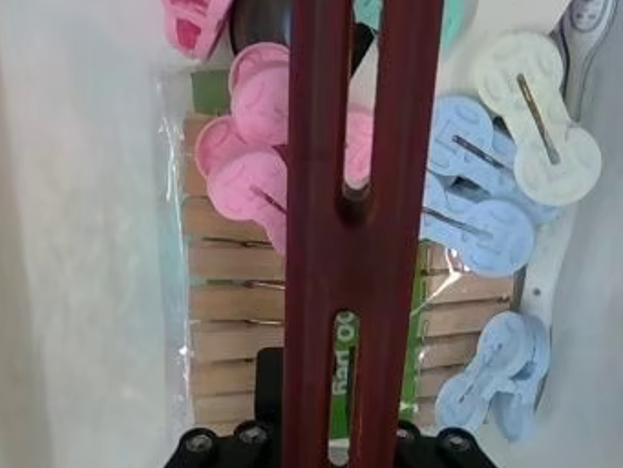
I need to know which of the spot at pixel (x=550, y=244) and the spot at pixel (x=223, y=180) is farther from the camera. Answer in a sentence. The spot at pixel (x=550, y=244) sits farther back.
I need to know which of the spot at pixel (x=534, y=275) and the spot at pixel (x=486, y=41) is farther from the camera. Answer in a sentence. The spot at pixel (x=534, y=275) sits farther back.
What's the z-distance of the spot at pixel (x=528, y=300) from the camera? Tell me briefly. Somewhere near 27.5cm.
Distance from camera to the spot at pixel (x=75, y=85): does it exceed 50cm? no
how far is the spot at pixel (x=550, y=244) from the spot at pixel (x=238, y=247) in real life
Answer in a sentence. They're about 11.4cm apart.
From this vantage point, how far off is the spot at pixel (x=238, y=247)? Tell me briefly. Around 25.4cm.
